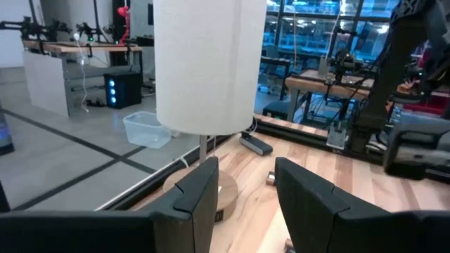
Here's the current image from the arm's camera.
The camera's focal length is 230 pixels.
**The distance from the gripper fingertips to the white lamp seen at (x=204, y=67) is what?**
0.197 meters.

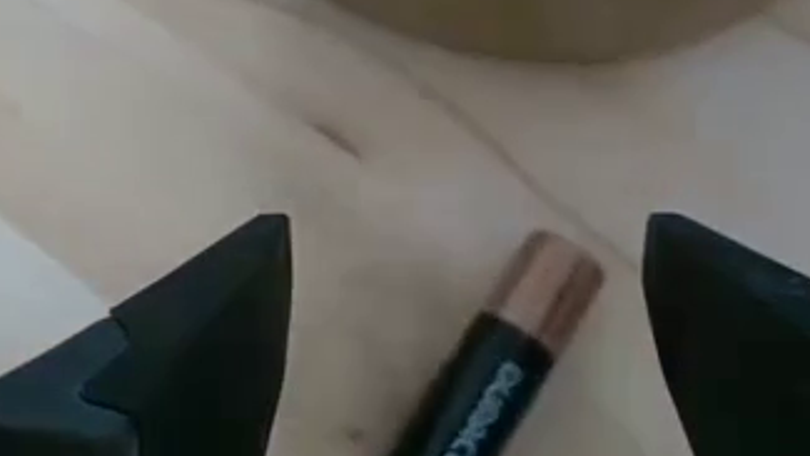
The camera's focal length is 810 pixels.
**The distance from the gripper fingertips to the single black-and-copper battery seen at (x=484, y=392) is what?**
0.021 meters.

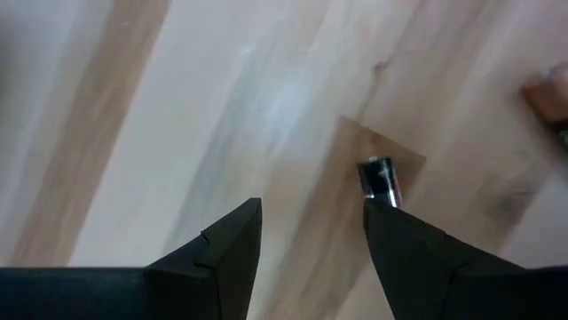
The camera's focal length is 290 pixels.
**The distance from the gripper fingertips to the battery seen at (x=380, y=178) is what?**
0.031 meters.

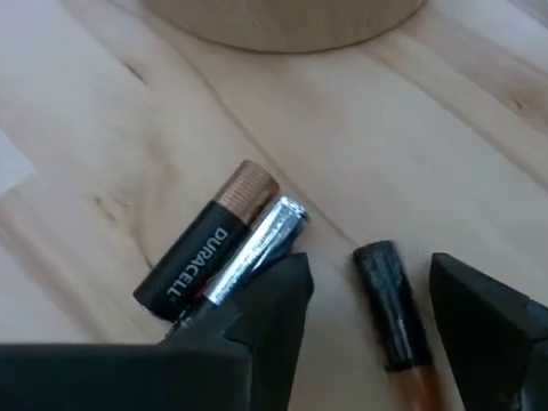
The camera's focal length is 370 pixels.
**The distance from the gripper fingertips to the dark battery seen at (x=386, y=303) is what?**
0.012 meters.

